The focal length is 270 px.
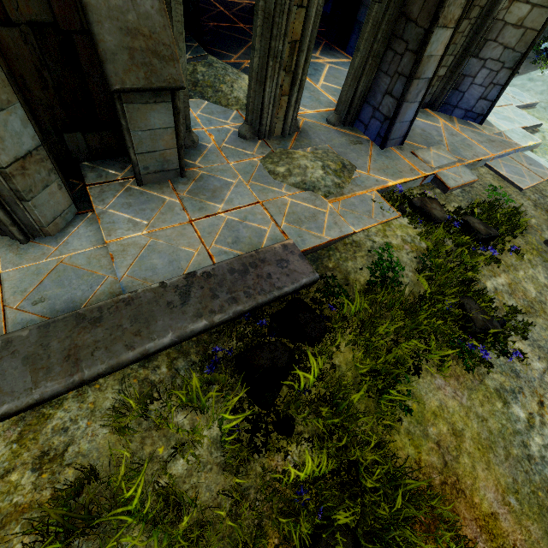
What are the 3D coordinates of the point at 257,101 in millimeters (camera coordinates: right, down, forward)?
(-292, -3018, 4793)

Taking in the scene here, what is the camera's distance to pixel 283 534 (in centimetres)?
200

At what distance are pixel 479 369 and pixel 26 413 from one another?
16.8ft

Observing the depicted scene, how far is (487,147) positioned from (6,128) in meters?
9.19

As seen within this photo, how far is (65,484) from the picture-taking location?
207cm

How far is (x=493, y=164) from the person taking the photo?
22.2 ft

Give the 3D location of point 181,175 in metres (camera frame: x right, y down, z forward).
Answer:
(-1.42, -1.52, 4.22)

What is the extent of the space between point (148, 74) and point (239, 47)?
6615mm

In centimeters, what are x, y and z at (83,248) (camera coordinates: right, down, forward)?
(-231, -31, 332)

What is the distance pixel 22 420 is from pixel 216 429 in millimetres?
1673

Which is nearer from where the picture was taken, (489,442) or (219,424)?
(219,424)

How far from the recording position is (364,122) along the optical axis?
6.05 meters

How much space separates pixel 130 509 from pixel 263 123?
549 centimetres

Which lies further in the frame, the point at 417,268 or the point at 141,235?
the point at 417,268

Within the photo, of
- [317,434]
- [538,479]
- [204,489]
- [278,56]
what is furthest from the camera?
[278,56]

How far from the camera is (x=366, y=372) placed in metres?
3.10

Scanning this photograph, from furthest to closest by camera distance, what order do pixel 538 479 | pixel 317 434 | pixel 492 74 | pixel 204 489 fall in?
pixel 492 74, pixel 538 479, pixel 317 434, pixel 204 489

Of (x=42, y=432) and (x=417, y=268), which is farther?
(x=417, y=268)

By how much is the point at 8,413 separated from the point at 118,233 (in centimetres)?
207

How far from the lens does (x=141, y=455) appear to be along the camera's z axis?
7.68 ft

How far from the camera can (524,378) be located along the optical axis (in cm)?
377

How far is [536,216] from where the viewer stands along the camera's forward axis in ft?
19.3

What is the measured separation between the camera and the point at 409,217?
490cm
